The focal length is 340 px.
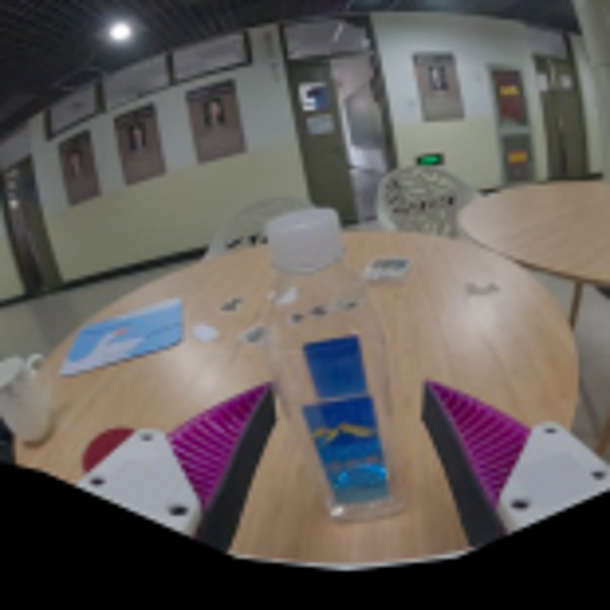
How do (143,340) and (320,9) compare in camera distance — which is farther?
(320,9)

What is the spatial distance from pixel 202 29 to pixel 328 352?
3615 mm

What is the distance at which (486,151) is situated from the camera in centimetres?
335.1

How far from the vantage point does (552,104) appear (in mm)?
3048

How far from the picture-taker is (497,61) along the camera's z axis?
9.319 ft

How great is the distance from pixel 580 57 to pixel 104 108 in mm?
6336

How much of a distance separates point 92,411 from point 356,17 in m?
4.024

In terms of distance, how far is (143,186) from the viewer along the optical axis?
3.367 metres

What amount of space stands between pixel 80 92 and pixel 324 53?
2.934 meters

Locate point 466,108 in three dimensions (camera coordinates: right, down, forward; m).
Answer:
(1.797, -2.202, 3.124)

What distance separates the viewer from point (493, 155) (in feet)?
11.051

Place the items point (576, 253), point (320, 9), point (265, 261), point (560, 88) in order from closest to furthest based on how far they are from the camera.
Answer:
point (576, 253) → point (265, 261) → point (320, 9) → point (560, 88)

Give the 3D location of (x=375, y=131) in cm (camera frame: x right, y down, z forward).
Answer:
(73.4, -185.0, 331.5)

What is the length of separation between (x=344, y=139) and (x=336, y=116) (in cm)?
27.4

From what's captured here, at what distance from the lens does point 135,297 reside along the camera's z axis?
78.8 centimetres

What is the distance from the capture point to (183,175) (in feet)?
11.037

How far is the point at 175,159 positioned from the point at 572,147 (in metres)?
5.147

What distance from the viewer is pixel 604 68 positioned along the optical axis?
962 millimetres

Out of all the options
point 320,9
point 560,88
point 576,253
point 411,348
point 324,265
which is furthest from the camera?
point 560,88

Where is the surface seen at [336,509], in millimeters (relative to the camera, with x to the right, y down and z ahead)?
(17, 148, 214)

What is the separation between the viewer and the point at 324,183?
11.565 ft

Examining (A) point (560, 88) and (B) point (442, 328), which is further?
(A) point (560, 88)

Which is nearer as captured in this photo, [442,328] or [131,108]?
[442,328]
